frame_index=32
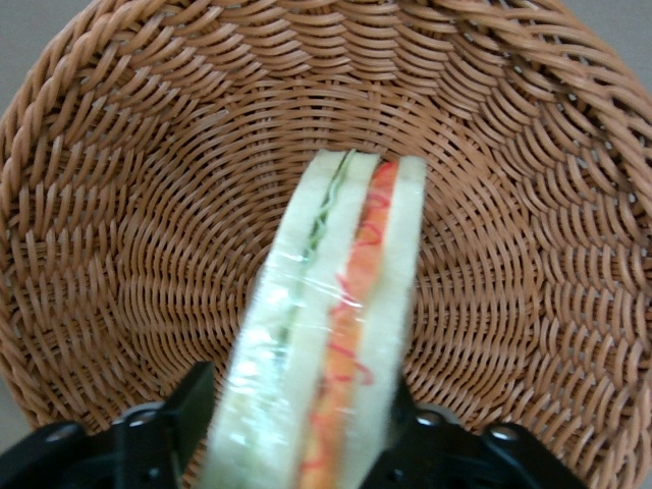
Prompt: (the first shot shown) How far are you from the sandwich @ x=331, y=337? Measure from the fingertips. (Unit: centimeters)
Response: 5.3cm

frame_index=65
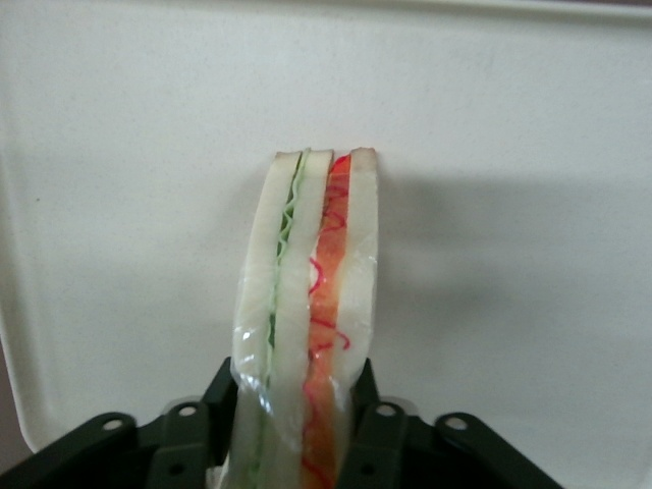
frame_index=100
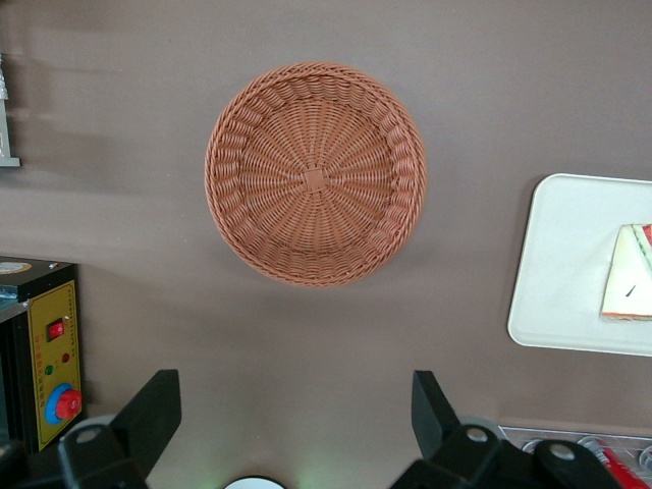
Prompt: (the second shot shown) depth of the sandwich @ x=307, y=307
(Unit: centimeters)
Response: 13.4cm

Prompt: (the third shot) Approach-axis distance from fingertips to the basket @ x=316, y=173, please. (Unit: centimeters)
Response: 41.7cm

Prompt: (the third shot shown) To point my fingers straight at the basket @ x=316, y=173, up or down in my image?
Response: up

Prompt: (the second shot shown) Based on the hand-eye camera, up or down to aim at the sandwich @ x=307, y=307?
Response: up

